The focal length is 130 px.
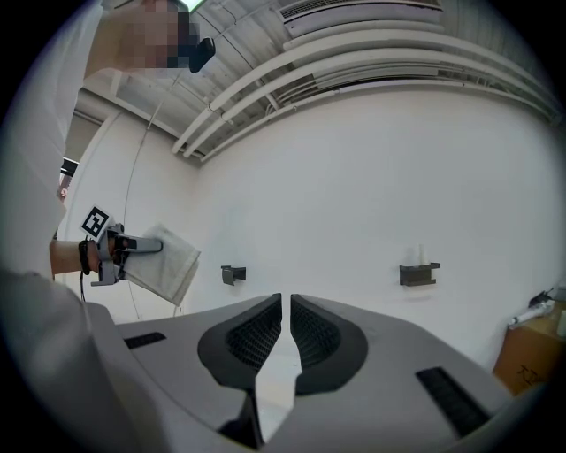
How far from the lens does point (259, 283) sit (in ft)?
3.073

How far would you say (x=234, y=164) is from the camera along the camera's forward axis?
1.449 m

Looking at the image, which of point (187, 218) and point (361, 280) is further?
point (187, 218)

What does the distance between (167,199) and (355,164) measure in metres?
2.229

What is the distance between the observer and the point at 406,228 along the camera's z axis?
0.573m

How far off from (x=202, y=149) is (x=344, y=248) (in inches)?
97.76

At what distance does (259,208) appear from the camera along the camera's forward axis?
42.97 inches

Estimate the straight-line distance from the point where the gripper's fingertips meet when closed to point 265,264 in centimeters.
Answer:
88.0

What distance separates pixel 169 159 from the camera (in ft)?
4.975

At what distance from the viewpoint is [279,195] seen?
1.020 meters

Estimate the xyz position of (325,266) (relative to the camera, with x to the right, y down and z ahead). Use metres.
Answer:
(0.235, 0.241, 0.748)

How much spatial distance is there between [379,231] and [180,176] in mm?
2485

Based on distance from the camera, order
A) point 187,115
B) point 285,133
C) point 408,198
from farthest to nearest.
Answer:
point 187,115, point 285,133, point 408,198

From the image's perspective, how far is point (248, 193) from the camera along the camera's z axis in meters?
1.197

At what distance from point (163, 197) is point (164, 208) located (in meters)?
0.150

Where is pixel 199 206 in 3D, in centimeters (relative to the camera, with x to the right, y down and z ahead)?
(-116.8, -26.2, 164.0)

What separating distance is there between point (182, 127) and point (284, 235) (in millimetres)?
2294

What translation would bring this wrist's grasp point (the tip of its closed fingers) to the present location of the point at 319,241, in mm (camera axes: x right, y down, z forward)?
(219, 41, 693)

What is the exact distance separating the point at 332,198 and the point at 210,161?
77.01 inches

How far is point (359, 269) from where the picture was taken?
0.653 meters

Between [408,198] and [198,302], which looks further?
[198,302]

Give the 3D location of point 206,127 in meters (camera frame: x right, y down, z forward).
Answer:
(-1.195, -1.494, 1.598)

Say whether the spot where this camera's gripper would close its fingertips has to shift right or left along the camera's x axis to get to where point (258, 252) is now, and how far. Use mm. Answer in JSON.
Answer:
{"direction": "left", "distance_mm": 193}

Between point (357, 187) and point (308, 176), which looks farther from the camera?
point (308, 176)

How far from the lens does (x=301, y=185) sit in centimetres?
95.1

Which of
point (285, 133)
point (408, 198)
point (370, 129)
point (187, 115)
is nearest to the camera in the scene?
point (408, 198)

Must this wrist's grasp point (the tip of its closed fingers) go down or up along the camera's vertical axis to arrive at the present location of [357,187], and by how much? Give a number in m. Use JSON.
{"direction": "up", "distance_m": 0.293}
